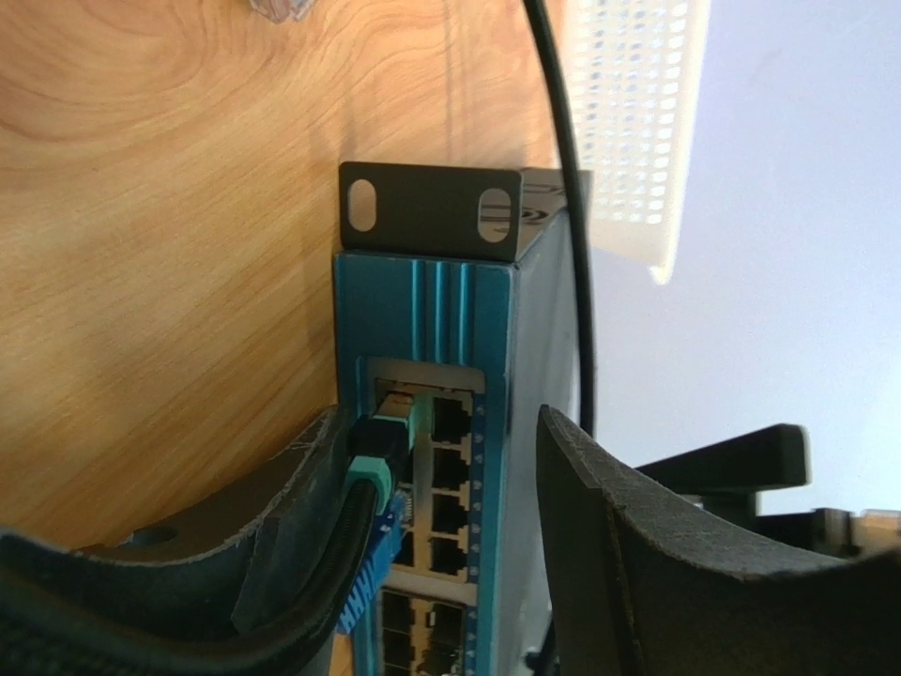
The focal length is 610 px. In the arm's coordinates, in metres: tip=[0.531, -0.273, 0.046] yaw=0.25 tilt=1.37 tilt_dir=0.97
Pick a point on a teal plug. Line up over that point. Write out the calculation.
Teal plug: at (378, 448)
Spot straight below the gripper: (449, 421)
Gap right in the picture ~ -0.023 m
Gap up in the picture ~ 0.001 m
Picture right, in the arm's axes = (cos(yaw), sin(yaw)) = (cos(0.25), sin(0.25)) = (0.969, 0.247)
Picture up, in the arm's axes = (-sin(yaw), cos(yaw)) = (-0.247, 0.969)
Move = gap right * picture right + gap up * picture up = -0.023 * (0.969, 0.247) + 0.001 * (-0.247, 0.969) = (-0.023, -0.005) m
New position = tip + move = (0.531, -0.273) + (-0.023, -0.005) = (0.508, -0.278) m
Length of the move = sqrt((-0.023)**2 + (-0.005)**2) = 0.024 m
Already lined up (within 0.02 m)? 0.024 >= 0.02, so no
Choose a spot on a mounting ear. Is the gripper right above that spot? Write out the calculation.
Mounting ear: at (435, 208)
Spot straight below the gripper: (449, 421)
Gap right in the picture ~ -0.007 m
Gap up in the picture ~ 0.050 m
Picture right, in the arm's axes = (cos(yaw), sin(yaw)) = (cos(0.25), sin(0.25)) = (0.969, 0.247)
Picture up, in the arm's axes = (-sin(yaw), cos(yaw)) = (-0.247, 0.969)
Move = gap right * picture right + gap up * picture up = -0.007 * (0.969, 0.247) + 0.050 * (-0.247, 0.969) = (-0.019, 0.047) m
New position = tip + move = (0.531, -0.273) + (-0.019, 0.047) = (0.512, -0.226) m
Length of the move = sqrt((-0.019)**2 + 0.047**2) = 0.051 m
Lined up (within 0.02 m)? 0.051 >= 0.02, so no
